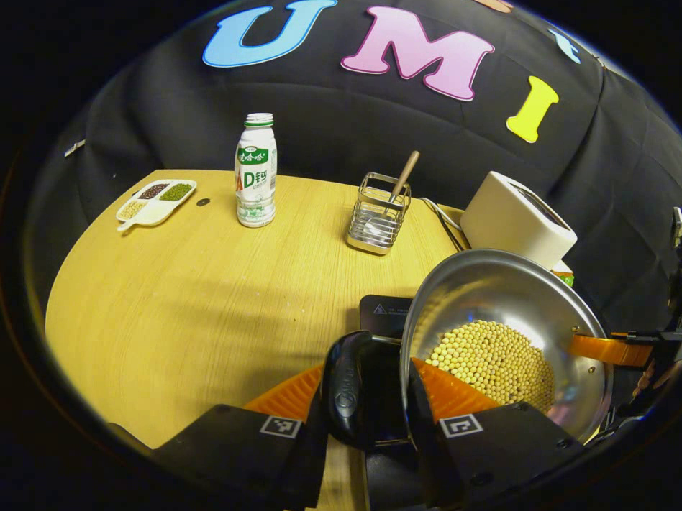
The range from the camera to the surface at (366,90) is 0.42 m.
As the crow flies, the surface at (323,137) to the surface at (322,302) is 0.47 m.
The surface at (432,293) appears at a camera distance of 0.17 m.
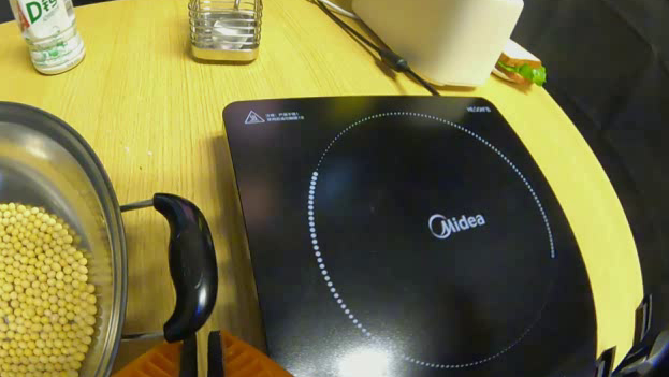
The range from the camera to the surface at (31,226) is 0.16 m.
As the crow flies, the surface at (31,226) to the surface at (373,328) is 0.23 m.
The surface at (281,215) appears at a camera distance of 0.18 m.
